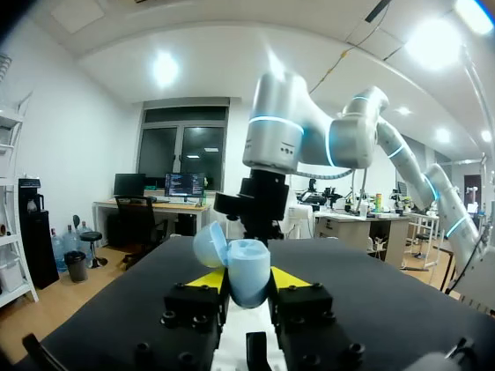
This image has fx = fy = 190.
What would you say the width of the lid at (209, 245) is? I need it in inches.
About 0.9 inches across.
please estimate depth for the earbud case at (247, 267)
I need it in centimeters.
Its depth is about 11.0 centimeters.
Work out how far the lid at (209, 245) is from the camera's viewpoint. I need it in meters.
Roughly 0.116 meters from the viewpoint.
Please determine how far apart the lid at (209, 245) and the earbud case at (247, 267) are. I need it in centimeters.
Estimated: 2.8 centimeters.
